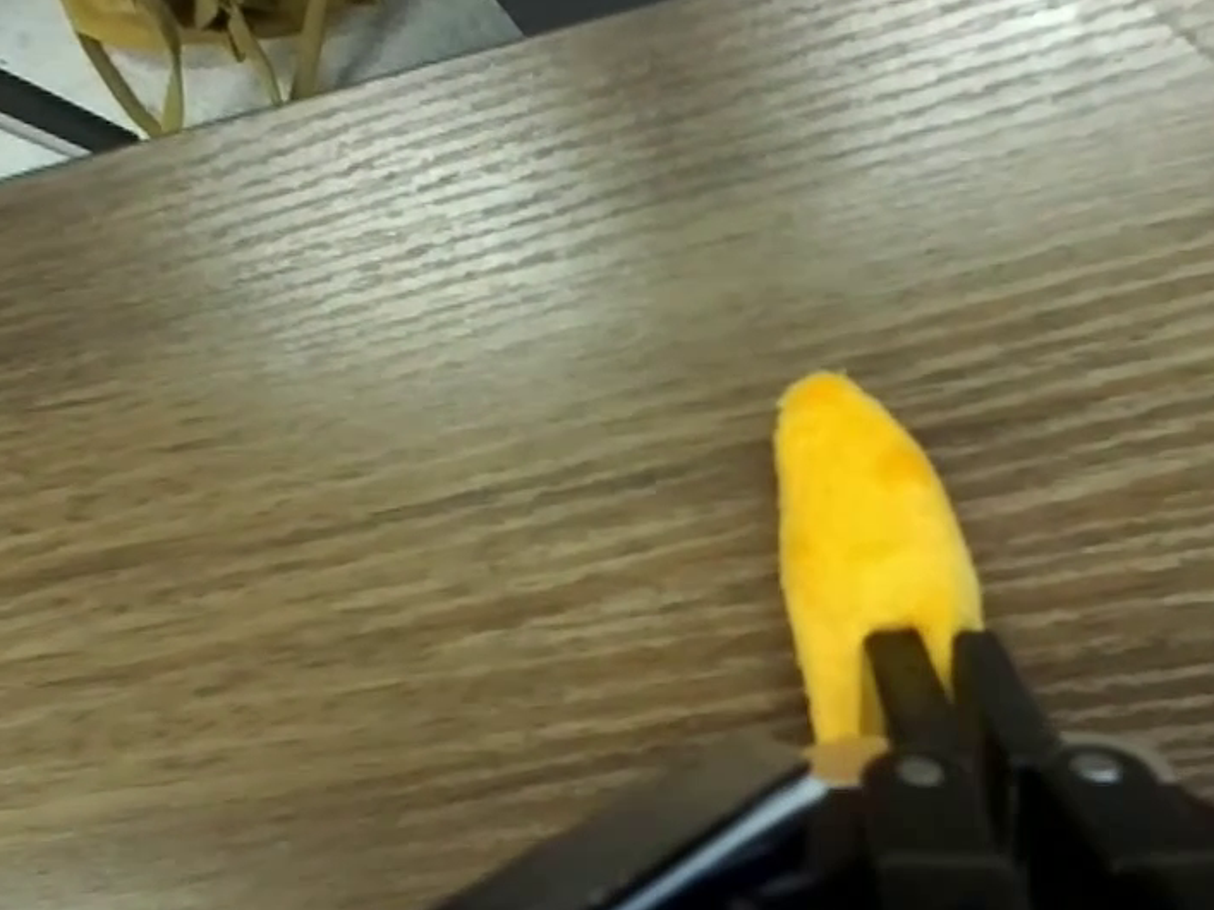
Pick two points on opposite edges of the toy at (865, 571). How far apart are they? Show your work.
Real span ~ 2.7 cm
Endpoints: (782, 587), (970, 553)
Span in pixels = sqrt((970 - 782)**2 + (587 - 553)**2) = 191 px
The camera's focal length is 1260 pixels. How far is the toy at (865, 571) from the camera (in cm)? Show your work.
Depth = focal length * real span / span in pixels = 1260 * 2.7 / 191 = 17.8 cm
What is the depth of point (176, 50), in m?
0.847
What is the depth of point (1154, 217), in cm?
18.5
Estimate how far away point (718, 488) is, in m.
0.198
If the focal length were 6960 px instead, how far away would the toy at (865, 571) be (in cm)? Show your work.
Depth = focal length * real span / span in pixels = 6960 * 2.7 / 191 = 98.4 cm
